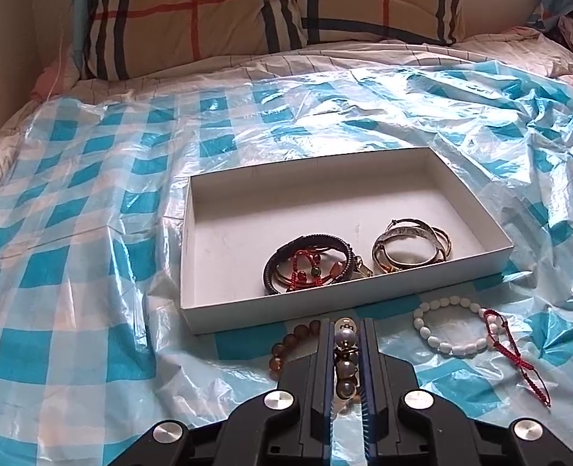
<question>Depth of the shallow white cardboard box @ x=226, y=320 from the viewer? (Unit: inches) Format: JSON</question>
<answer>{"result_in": 10.5}</answer>
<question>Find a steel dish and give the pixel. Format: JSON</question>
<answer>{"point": null}</answer>
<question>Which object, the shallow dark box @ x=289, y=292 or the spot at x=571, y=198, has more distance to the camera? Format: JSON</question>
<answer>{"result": null}</answer>
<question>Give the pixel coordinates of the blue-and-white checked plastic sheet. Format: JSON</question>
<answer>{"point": [51, 326]}</answer>
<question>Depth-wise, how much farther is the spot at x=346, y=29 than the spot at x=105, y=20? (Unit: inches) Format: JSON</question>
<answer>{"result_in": 6.0}</answer>
